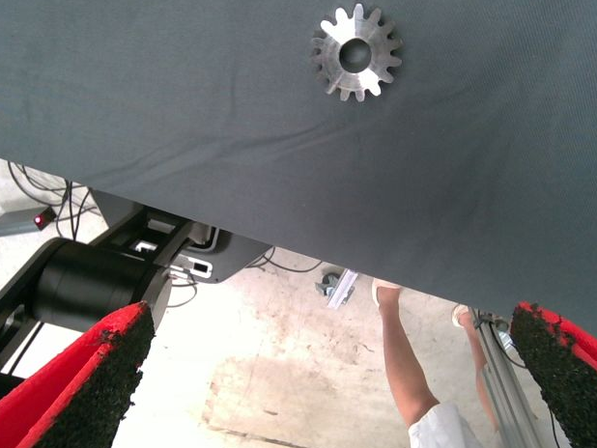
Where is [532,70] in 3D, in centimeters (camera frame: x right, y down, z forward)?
(12.1, -7.9, 19.0)

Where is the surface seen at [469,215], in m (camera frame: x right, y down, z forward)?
(0.112, -0.005, 0.241)

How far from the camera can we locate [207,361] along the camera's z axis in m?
1.99

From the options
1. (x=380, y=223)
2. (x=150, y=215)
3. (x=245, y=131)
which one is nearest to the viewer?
(x=245, y=131)

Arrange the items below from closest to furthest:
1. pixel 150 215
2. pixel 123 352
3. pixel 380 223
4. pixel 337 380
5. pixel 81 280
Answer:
pixel 123 352, pixel 380 223, pixel 81 280, pixel 150 215, pixel 337 380

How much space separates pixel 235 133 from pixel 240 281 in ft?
4.77

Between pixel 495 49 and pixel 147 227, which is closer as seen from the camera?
pixel 495 49

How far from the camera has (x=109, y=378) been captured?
75 mm

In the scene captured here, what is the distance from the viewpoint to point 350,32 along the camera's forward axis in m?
0.17

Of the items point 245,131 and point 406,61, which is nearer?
point 406,61

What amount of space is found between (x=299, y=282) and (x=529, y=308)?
1.53 m

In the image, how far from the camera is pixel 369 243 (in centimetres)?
26.1

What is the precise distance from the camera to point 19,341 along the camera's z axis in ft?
1.64

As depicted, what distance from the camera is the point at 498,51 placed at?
0.19 m

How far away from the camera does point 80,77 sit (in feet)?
0.70

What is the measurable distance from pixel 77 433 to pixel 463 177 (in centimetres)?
22.3

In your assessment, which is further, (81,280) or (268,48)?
(81,280)

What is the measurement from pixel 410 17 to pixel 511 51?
0.179 ft

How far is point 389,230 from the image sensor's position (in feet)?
0.83

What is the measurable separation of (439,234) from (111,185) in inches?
8.82

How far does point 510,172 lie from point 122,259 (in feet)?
1.69

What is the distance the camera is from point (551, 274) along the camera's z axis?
26.1cm

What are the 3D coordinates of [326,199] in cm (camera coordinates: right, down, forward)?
(1.9, -1.6, 24.4)
